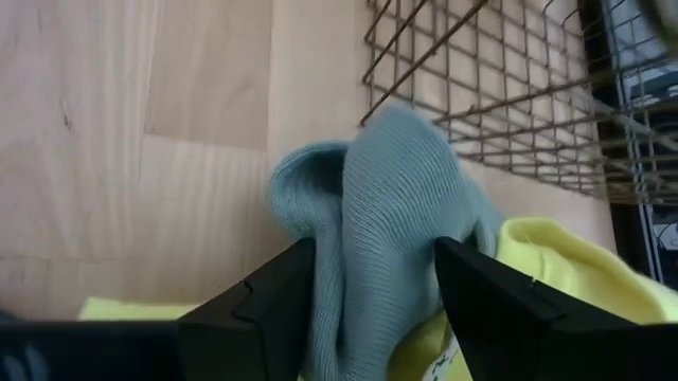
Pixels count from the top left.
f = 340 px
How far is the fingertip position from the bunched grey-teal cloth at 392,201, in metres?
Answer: About 0.023 metres straight-line.
